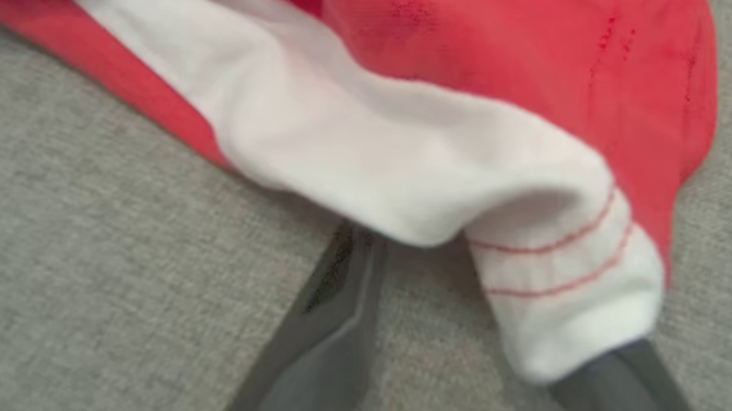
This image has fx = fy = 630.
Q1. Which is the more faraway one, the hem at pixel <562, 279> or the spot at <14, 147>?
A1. the spot at <14, 147>

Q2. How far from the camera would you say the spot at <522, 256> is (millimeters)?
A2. 83 mm

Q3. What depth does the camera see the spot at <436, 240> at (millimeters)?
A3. 87 mm

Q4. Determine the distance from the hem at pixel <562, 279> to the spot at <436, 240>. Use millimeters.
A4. 18 mm

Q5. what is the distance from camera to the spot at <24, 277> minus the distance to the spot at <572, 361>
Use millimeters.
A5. 35 mm

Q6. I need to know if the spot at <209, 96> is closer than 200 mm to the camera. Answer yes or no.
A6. yes

